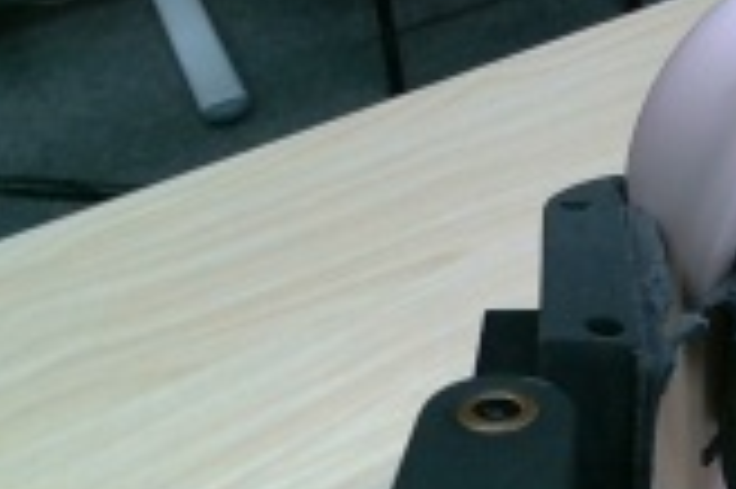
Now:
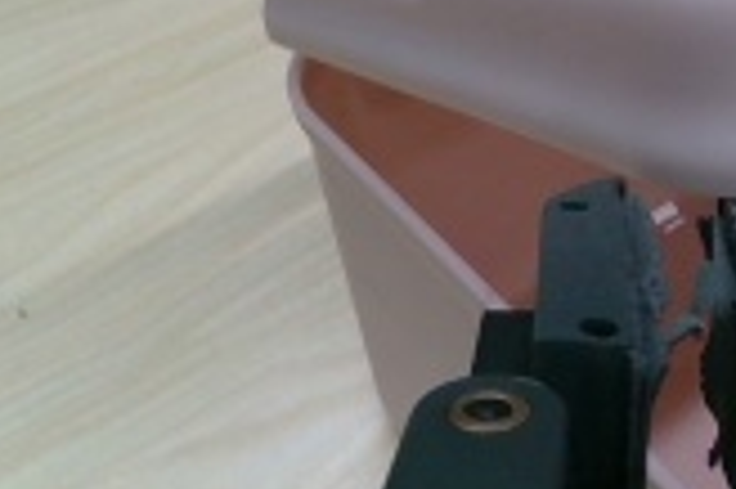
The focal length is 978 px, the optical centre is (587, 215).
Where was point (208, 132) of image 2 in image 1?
hidden
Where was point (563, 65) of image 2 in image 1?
out of view
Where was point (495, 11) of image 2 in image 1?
out of view
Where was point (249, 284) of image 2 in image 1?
out of view
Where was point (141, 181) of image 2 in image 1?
out of view
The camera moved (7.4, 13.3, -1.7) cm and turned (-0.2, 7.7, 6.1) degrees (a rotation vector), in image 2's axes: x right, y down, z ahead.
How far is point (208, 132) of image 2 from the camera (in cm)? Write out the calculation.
In image 1: hidden, so can't triangulate
Depth ~ 37.5 cm
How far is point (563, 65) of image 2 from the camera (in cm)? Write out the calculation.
In image 1: out of view, so can't triangulate
Depth ~ 11.0 cm
